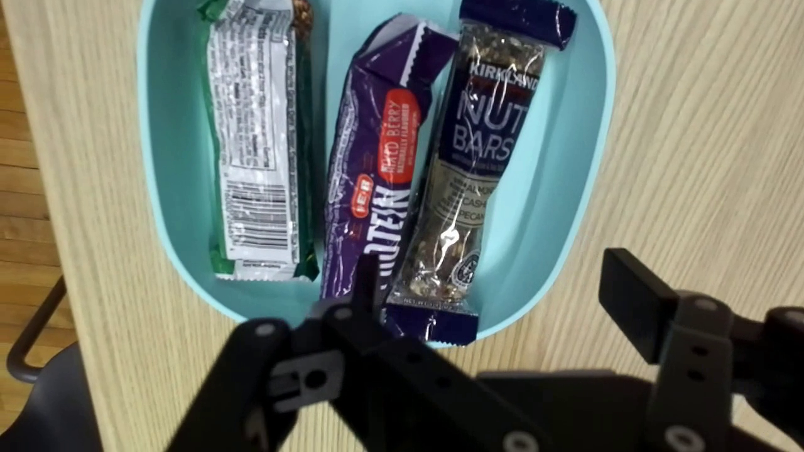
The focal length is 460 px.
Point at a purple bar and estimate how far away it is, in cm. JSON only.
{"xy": [370, 164], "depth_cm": 17.5}
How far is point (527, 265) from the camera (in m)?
0.226
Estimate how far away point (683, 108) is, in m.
0.214
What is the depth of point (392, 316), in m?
0.224
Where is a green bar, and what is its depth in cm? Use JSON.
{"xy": [257, 138], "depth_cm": 18.0}
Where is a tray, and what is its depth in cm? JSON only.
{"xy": [559, 194], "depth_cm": 21.0}
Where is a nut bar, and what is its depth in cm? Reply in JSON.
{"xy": [471, 157], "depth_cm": 18.8}
